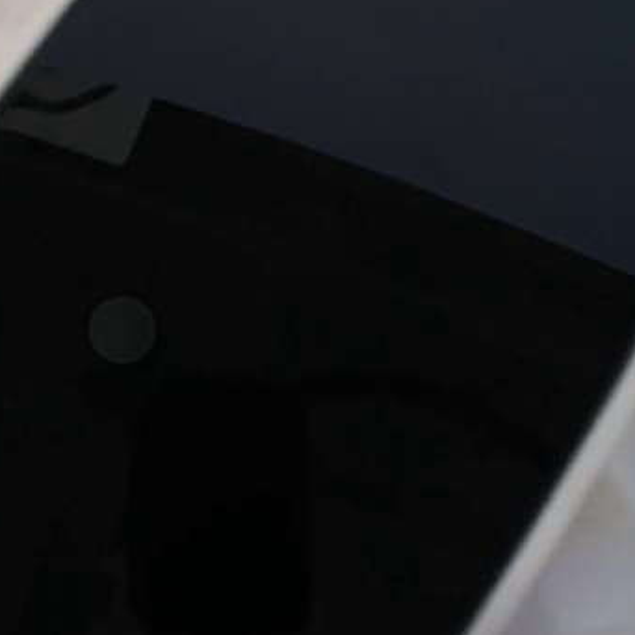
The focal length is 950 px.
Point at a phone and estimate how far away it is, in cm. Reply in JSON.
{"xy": [205, 416], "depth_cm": 10.0}
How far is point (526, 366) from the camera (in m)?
0.10
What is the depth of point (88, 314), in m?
0.10
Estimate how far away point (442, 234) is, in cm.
10.2
